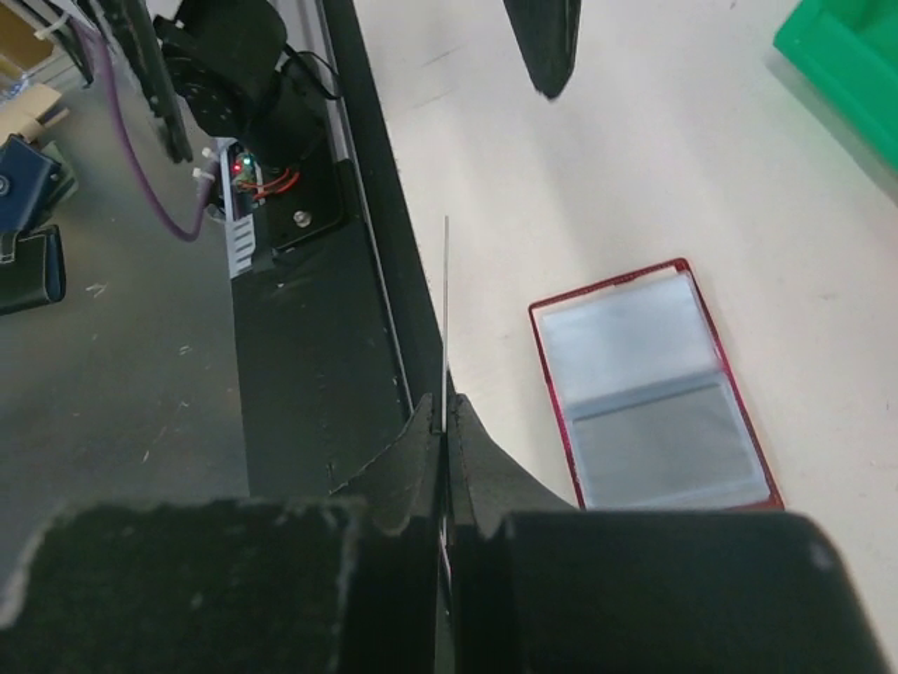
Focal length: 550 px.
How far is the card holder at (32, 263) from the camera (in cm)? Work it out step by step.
Actual span ≈ 7.3 cm
Edges: (27, 234), (34, 307)
Span in the image = √((34 − 27)² + (307 − 234)²) = 73 px
Distance = focal length × actual span / span in the image = 550 × 7.3 / 73 = 55.0 cm
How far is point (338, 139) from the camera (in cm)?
47.1
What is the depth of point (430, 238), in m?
0.416
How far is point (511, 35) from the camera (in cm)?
45.1
